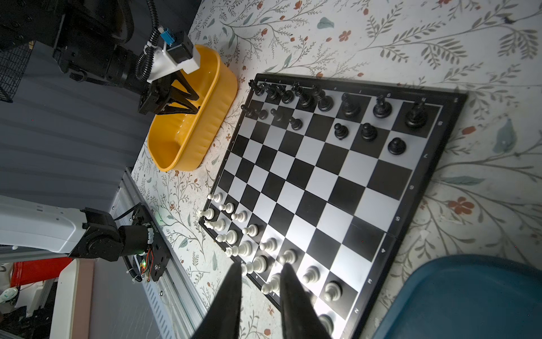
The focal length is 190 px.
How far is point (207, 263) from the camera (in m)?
0.347
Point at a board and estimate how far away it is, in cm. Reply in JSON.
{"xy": [328, 194], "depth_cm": 23.1}
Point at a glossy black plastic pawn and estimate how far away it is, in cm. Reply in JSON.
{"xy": [341, 130], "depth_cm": 22.4}
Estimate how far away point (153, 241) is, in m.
0.450
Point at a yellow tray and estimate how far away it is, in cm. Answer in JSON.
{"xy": [187, 138], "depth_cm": 35.0}
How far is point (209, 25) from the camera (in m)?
0.518
